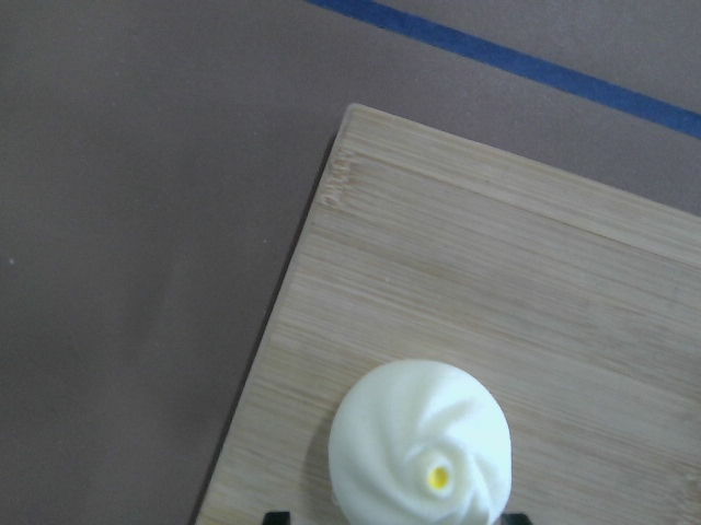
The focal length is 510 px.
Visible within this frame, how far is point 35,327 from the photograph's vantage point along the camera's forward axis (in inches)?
8.31

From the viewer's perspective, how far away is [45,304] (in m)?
0.212

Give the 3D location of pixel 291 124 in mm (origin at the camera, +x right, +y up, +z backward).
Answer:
(-26, 60, -220)

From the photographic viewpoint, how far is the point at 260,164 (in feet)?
0.717

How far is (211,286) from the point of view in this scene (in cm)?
21.3

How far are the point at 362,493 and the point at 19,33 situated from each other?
23.9cm

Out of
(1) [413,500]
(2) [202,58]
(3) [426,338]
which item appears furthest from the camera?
(2) [202,58]

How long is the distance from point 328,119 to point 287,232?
53mm

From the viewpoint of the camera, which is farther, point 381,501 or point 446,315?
point 446,315

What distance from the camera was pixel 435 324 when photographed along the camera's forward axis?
0.643 ft

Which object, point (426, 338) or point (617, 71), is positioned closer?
point (426, 338)

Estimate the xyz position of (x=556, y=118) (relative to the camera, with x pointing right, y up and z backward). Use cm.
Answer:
(9.1, 6.2, -22.2)

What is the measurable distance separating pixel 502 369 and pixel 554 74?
0.133 metres

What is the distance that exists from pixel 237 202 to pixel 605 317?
0.157 m

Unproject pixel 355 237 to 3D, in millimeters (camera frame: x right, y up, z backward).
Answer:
(2, 9, -202)

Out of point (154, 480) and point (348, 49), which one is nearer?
point (154, 480)

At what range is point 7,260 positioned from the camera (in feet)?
0.701

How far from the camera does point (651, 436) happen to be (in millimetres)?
192

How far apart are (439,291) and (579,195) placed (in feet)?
0.228

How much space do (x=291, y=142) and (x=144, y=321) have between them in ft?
0.322

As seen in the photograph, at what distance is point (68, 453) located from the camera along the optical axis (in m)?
0.206

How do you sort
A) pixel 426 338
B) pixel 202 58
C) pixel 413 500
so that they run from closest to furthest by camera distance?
pixel 413 500 → pixel 426 338 → pixel 202 58

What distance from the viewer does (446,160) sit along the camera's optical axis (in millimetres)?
205
